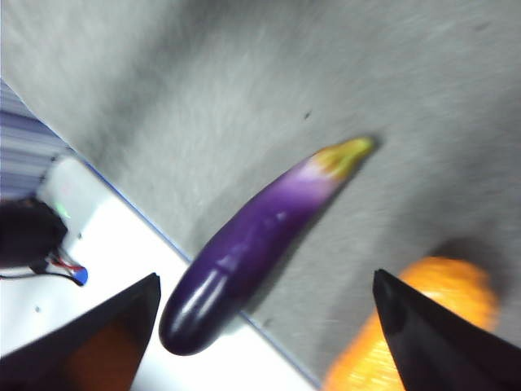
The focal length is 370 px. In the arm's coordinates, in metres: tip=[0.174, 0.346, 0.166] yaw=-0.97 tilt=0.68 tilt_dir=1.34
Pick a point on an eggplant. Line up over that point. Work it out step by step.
Eggplant: at (260, 236)
Going straight down, the gripper lands at: (365, 261)
Gap right in the image ≈ -0.058 m
Gap up in the image ≈ 0.016 m
Image right, in the arm's axes = (cos(yaw), sin(yaw)) = (cos(-0.97), sin(-0.97)) = (0.565, -0.825)
Image up, in the arm's axes = (-sin(yaw), cos(yaw)) = (0.825, 0.565)
Move = gap right × image right + gap up × image up = -0.058 × (0.565, -0.825) + 0.016 × (0.825, 0.565) = (-0.020, 0.057) m
Goal = tip + move = (0.174, 0.346) + (-0.020, 0.057) = (0.154, 0.403) m
Length of the move = √((-0.020)² + 0.057²) = 0.060 m
Lined up before moving (within 0.02 m)? 0.060 ≥ 0.02, so no
